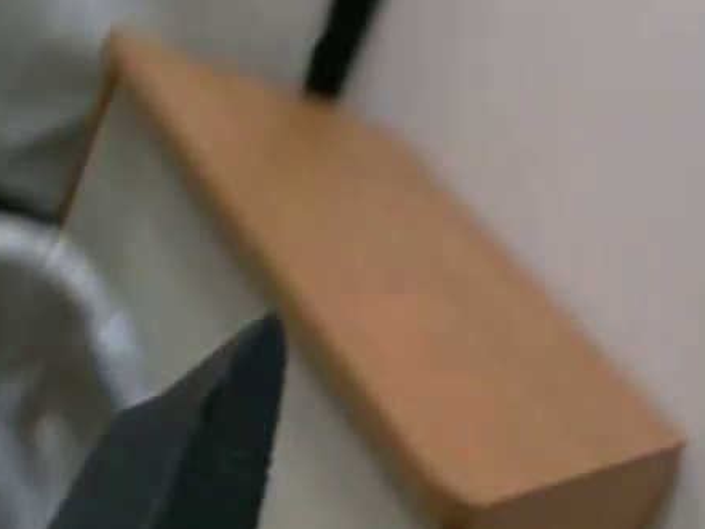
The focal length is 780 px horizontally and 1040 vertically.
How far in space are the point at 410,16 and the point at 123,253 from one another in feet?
1.299

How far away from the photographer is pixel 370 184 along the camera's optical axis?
0.640 metres

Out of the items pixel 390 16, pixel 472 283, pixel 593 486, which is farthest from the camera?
pixel 390 16

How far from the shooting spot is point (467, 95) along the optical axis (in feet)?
2.533

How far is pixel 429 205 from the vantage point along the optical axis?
68.6 cm

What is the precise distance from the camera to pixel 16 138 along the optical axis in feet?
2.092

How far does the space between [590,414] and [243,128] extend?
289 mm

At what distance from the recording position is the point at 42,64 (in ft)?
2.061

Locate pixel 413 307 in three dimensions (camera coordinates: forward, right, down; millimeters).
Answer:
(499, 40, 21)

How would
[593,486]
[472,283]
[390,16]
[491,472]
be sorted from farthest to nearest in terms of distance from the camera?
[390,16], [472,283], [593,486], [491,472]

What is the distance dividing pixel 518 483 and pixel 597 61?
38.2cm

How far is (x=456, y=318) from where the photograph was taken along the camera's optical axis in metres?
0.526

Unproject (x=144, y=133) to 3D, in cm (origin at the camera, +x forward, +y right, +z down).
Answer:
(54.9, -13.8, -6.7)

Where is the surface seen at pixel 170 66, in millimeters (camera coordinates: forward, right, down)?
(583, -129, -108)

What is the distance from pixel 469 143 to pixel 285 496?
401 millimetres

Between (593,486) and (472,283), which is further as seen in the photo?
(472,283)

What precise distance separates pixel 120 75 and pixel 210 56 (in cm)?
18.4

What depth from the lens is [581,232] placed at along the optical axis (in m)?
0.679

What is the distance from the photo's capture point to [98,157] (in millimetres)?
589

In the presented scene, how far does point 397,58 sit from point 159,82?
0.349 meters

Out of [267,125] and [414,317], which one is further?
[267,125]

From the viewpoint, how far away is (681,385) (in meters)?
0.610

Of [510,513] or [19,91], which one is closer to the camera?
[510,513]
